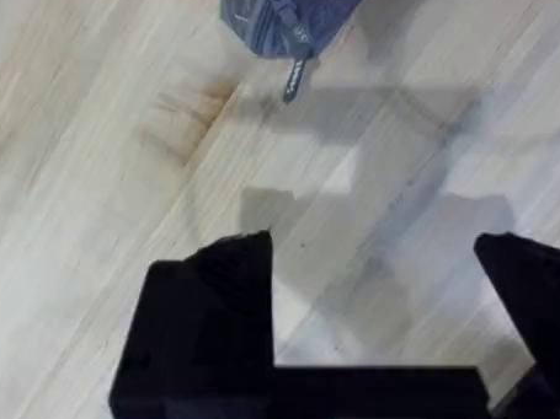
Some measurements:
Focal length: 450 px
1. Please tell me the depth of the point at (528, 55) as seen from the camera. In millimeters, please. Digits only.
294
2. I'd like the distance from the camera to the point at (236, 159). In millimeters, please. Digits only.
324
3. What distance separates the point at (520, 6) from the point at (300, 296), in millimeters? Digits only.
243
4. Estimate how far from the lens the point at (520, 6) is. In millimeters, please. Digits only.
290
